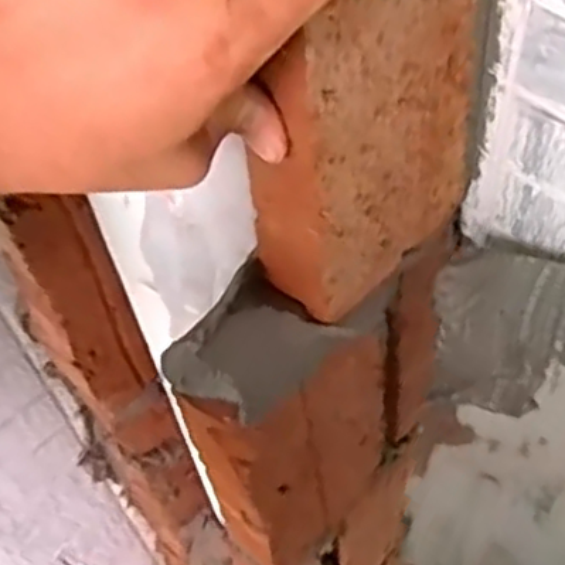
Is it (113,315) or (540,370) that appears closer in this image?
(540,370)

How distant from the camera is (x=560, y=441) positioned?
428 millimetres

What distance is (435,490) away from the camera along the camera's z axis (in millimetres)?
469

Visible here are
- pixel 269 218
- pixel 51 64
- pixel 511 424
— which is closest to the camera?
pixel 51 64

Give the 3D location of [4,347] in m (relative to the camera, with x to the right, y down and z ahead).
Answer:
(-0.167, 0.040, 0.561)

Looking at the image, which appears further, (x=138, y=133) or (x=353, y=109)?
(x=353, y=109)

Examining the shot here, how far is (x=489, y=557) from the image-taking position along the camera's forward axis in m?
0.447

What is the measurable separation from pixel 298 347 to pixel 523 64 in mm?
165

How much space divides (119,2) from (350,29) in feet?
0.277

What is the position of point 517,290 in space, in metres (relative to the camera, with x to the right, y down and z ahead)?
(0.119, 0.004, 0.438)

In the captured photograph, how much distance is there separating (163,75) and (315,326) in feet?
0.619

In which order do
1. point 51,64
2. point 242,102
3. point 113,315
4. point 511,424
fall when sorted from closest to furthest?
point 51,64, point 242,102, point 511,424, point 113,315

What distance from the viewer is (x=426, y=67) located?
13.97 inches

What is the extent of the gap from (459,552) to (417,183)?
196 mm

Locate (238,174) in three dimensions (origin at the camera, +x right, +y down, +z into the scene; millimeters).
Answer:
(-18, -47, 386)

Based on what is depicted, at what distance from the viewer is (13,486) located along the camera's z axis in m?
0.652

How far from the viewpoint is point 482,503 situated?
1.480 ft

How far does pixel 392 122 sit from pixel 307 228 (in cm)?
5.7

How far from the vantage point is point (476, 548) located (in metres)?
0.451

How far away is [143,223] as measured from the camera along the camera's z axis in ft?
1.341

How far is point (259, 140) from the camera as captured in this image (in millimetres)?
334

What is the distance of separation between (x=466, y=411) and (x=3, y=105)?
28.9cm
